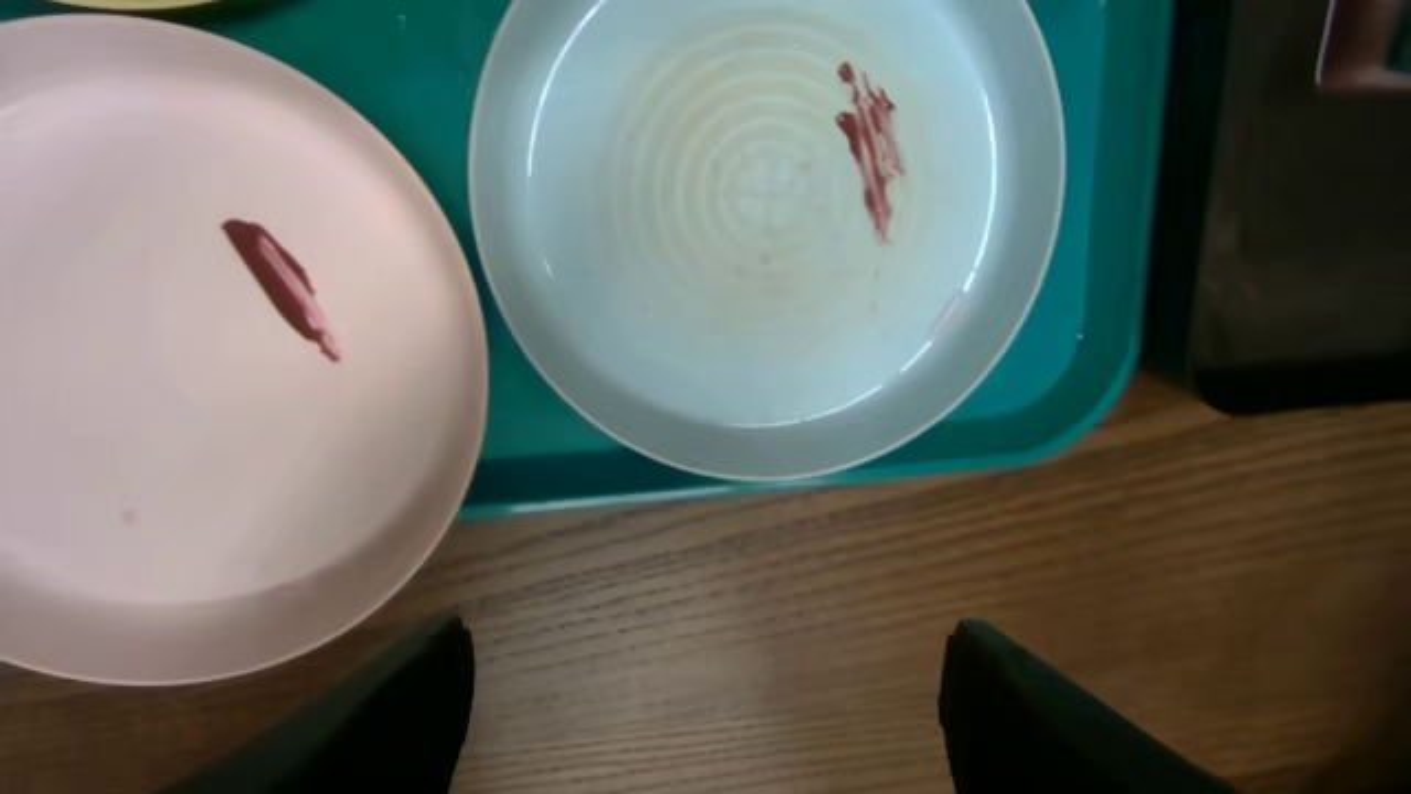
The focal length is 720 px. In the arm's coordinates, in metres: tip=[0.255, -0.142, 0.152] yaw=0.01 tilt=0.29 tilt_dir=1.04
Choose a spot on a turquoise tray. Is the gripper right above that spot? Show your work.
Turquoise tray: at (393, 51)
Spot straight below the gripper: (639, 406)
Offset right in the picture ~ -0.072 m
Offset up in the picture ~ 0.110 m
Picture right, in the arm's axes = (cos(yaw), sin(yaw)) = (cos(0.01), sin(0.01)) = (1.000, 0.010)
Picture up, in the arm's axes = (-sin(yaw), cos(yaw)) = (-0.010, 1.000)
Move = offset right * picture right + offset up * picture up = -0.072 * (1.000, 0.010) + 0.110 * (-0.010, 1.000) = (-0.073, 0.109) m
Target = tip + move = (0.255, -0.142) + (-0.073, 0.109) = (0.182, -0.033) m
Distance to move = sqrt((-0.073)**2 + 0.109**2) = 0.131 m
Lined up (within 0.02 m)? 0.131 >= 0.02, so no
